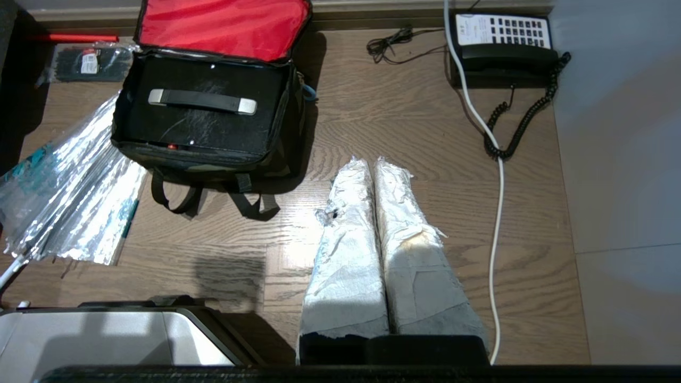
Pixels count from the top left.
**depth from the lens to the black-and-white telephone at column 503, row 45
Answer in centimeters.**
The camera is 68.6 cm from the black-and-white telephone at column 503, row 45.

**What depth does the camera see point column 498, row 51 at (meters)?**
Roughly 0.684 m from the viewpoint.

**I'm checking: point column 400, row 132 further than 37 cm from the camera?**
Yes.

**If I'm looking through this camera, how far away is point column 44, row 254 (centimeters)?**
It's 69.0 cm away.

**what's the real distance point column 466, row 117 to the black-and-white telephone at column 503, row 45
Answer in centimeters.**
It's about 15.6 cm.

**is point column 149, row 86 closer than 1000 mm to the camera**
Yes.

